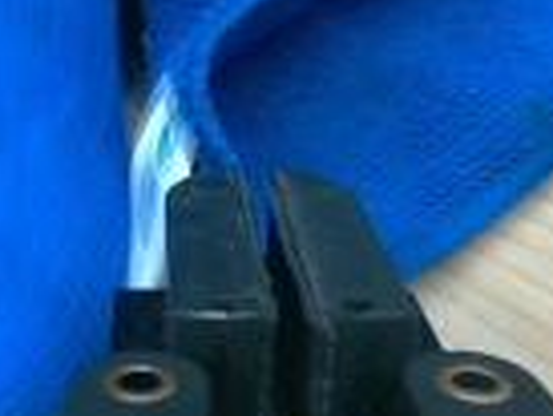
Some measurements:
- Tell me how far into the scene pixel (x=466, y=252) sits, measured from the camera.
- 14.2 centimeters
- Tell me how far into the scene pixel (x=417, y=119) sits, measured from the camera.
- 14.8 centimeters
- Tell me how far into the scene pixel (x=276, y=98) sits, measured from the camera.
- 14.9 centimeters
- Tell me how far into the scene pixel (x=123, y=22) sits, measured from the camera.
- 16.5 centimeters
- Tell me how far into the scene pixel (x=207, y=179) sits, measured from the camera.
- 9.8 centimeters
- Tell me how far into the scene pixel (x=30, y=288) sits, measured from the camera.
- 12.0 centimeters
